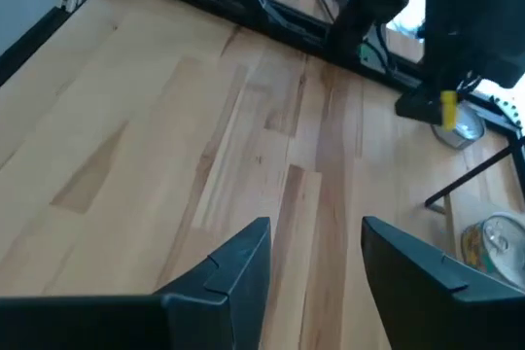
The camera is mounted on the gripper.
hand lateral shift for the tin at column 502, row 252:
right: 21.8 centimeters
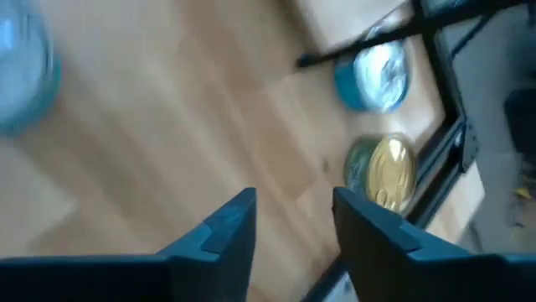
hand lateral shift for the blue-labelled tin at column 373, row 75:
right: 9.0 centimeters
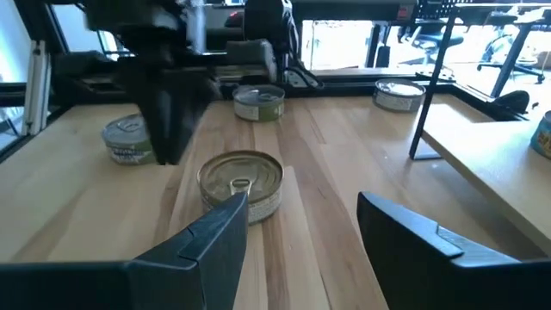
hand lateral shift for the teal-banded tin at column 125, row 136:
left: 20.2 centimeters
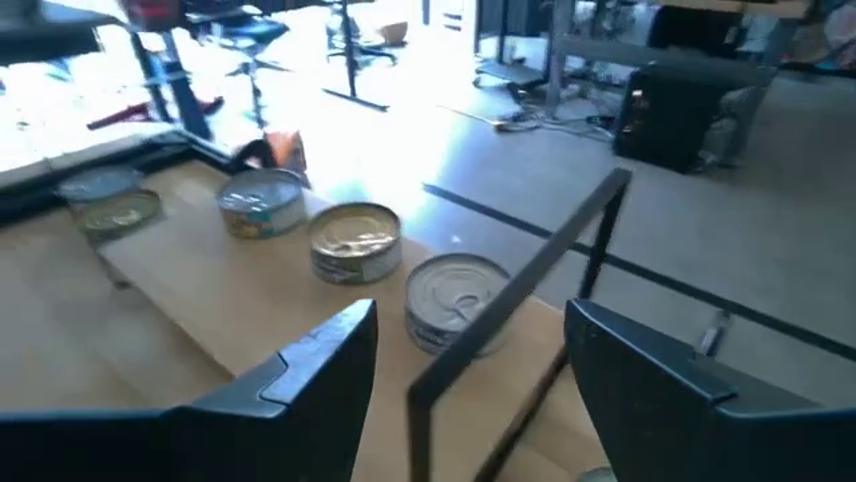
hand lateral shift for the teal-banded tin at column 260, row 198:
left: 18.4 centimeters
